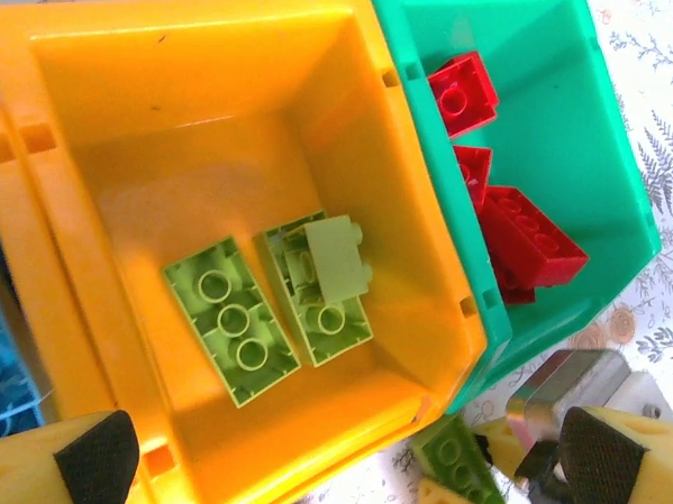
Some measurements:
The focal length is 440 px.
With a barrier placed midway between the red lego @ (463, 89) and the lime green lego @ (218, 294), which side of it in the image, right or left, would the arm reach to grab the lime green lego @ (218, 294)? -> left
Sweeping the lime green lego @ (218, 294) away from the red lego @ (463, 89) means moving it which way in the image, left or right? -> left
